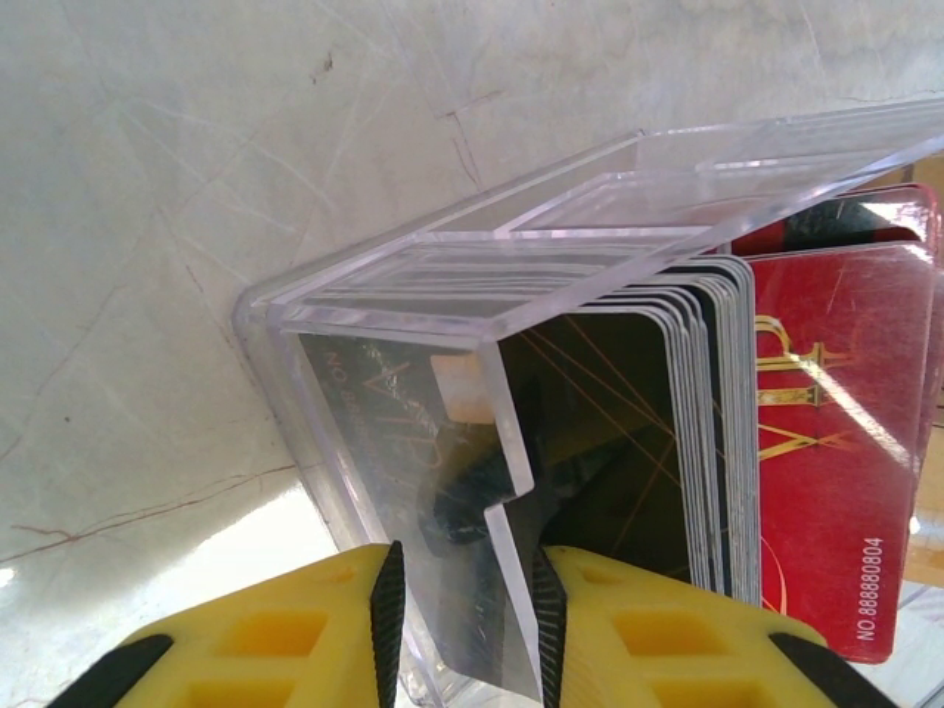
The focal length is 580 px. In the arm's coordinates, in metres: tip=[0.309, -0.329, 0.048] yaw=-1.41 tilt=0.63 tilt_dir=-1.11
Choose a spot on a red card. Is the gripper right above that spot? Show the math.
Red card: at (844, 313)
Spot straight below the gripper: (468, 575)
Error right in the image ≈ 0.044 m
Error up in the image ≈ 0.042 m
Image right, in the arm's axes = (cos(yaw), sin(yaw)) = (cos(-1.41), sin(-1.41)) = (0.160, -0.987)
Image up, in the arm's axes = (-sin(yaw), cos(yaw)) = (0.987, 0.160)
Move = error right × image right + error up × image up = 0.044 × (0.160, -0.987) + 0.042 × (0.987, 0.160) = (0.048, -0.037) m
Goal = tip + move = (0.309, -0.329) + (0.048, -0.037) = (0.357, -0.366) m
Length of the move = √(0.048² + (-0.037)²) = 0.061 m
Lined up (within 0.02 m)? 0.061 ≥ 0.02, so no
